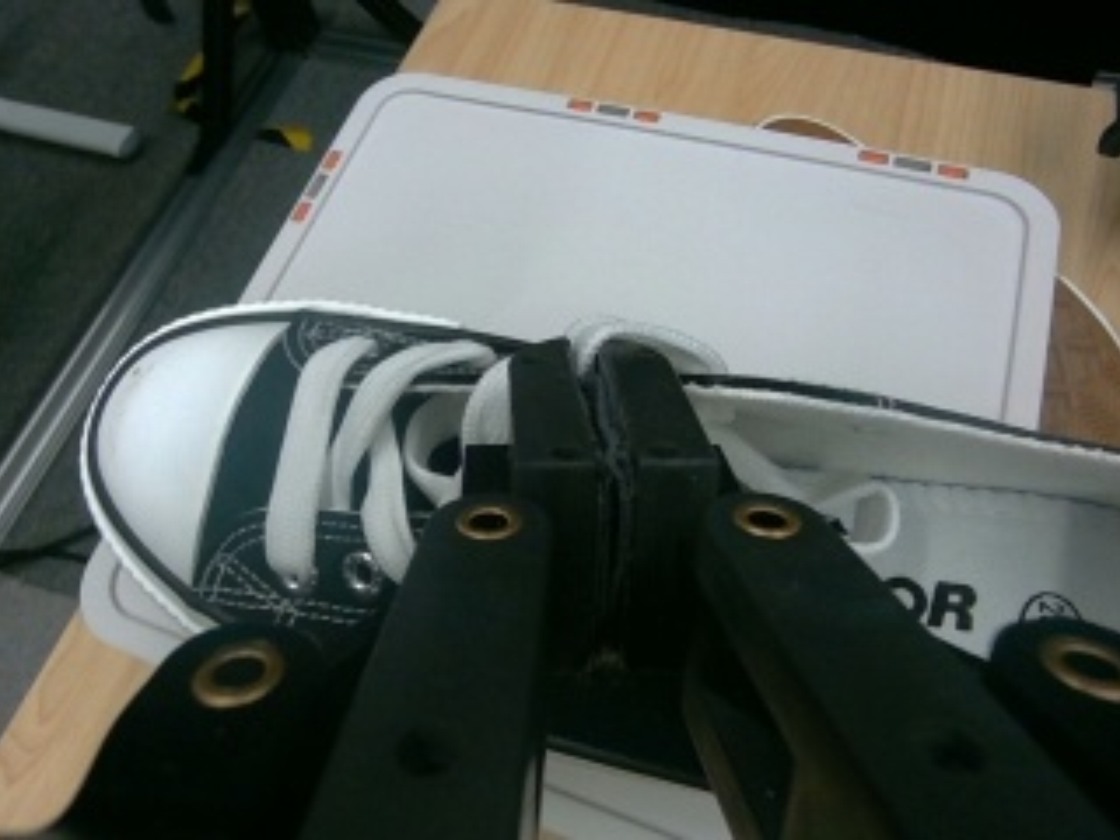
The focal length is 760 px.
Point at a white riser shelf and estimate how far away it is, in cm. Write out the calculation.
Pixel: (771, 246)
Edge pixels: (311, 182), (1047, 301)
Size in the image = √((1047 - 311)² + (301 - 182)²) = 746 px
Physical size ≈ 26.1 cm
Distance = focal length × physical size / size in the image = 760 × 26.1 / 746 = 26.6 cm
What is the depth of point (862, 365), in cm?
23.7
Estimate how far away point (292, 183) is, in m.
1.418
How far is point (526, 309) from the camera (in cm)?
26.0
